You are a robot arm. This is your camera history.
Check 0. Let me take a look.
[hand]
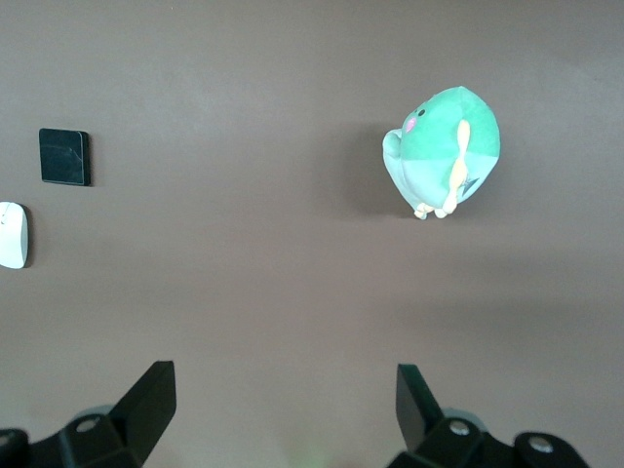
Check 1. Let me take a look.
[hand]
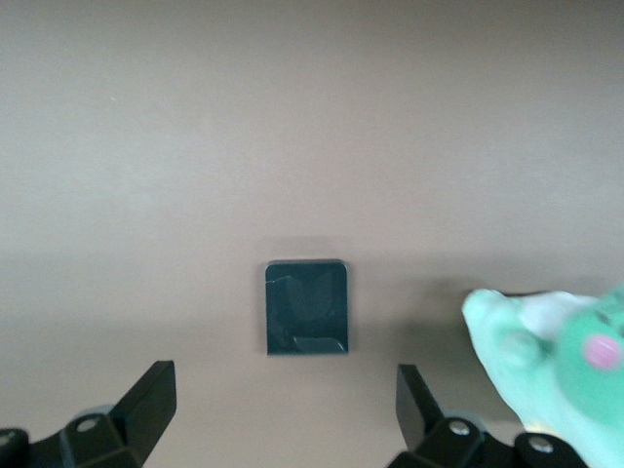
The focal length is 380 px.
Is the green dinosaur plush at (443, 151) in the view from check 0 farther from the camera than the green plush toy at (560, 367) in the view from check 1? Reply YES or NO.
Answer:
YES
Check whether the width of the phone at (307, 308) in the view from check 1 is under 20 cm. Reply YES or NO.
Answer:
YES
